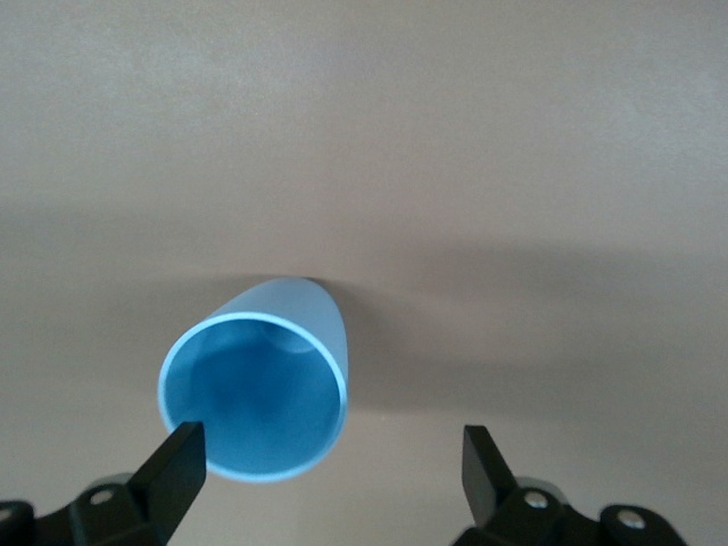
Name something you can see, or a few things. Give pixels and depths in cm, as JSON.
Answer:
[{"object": "small light-blue plastic tumbler cup", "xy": [256, 394], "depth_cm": 24.1}]

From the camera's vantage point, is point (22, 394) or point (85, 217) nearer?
point (85, 217)

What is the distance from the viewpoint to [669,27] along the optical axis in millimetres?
235

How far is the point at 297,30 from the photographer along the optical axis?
239 mm

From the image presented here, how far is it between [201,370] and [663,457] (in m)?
0.308

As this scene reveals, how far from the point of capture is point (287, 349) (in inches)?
11.23

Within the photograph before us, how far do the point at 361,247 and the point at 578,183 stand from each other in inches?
5.24

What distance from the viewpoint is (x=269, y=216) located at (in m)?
0.265

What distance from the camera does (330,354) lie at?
0.586 feet

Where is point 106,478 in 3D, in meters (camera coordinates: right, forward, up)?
(-0.188, 0.314, -0.147)

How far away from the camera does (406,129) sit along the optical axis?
251mm

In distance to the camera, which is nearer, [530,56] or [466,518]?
[530,56]

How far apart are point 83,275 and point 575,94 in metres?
0.314

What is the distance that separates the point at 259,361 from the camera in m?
0.265

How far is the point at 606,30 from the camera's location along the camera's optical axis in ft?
0.774

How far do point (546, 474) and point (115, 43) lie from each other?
0.383 meters

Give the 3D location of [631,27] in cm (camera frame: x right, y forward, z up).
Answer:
(14.3, 23.6, 13.3)

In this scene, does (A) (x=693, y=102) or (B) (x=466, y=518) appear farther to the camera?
(B) (x=466, y=518)
